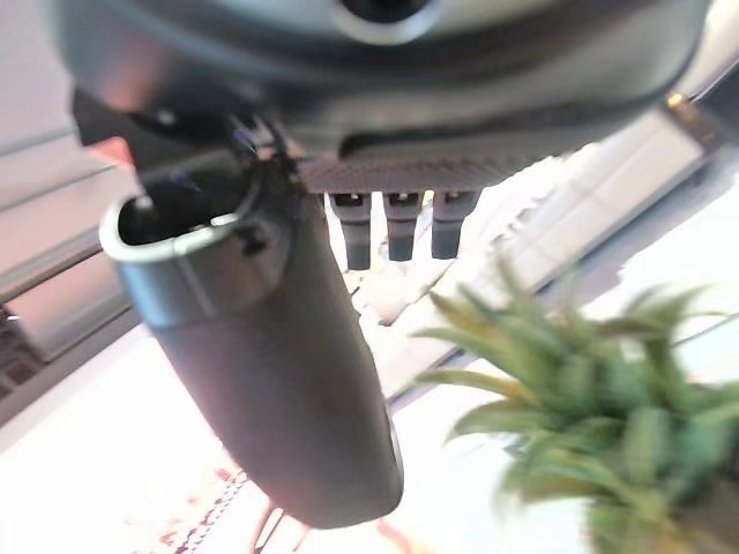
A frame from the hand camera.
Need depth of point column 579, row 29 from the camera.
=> about 39 millimeters
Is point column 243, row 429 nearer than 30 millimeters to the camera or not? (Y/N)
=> N
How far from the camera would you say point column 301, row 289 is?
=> about 67 millimeters
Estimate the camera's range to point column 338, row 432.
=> about 84 millimeters
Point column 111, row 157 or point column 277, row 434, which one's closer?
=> point column 111, row 157
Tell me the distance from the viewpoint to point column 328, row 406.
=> about 80 millimeters
